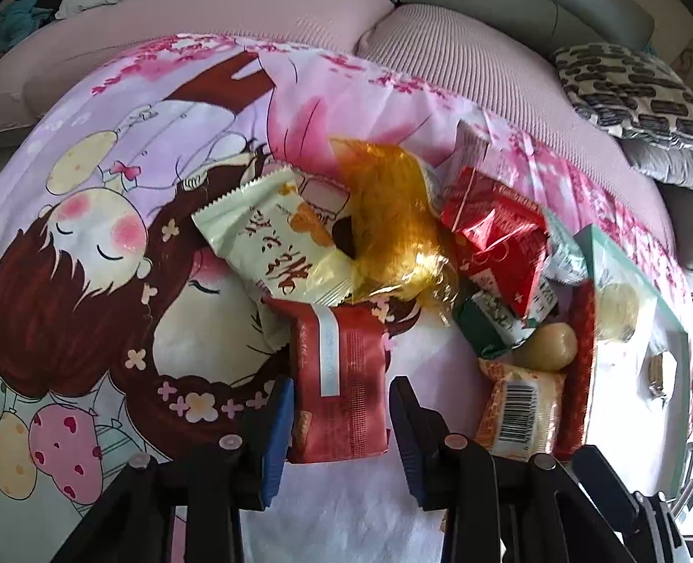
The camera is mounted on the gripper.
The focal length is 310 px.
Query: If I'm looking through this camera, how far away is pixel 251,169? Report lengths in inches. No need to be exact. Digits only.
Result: 7
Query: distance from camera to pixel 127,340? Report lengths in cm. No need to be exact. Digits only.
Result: 13
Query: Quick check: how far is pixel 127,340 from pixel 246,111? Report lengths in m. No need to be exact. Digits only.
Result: 0.18
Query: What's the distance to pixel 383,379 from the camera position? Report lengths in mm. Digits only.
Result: 125
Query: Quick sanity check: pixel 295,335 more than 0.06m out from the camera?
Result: yes
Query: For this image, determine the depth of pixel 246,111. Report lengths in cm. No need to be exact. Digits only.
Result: 20
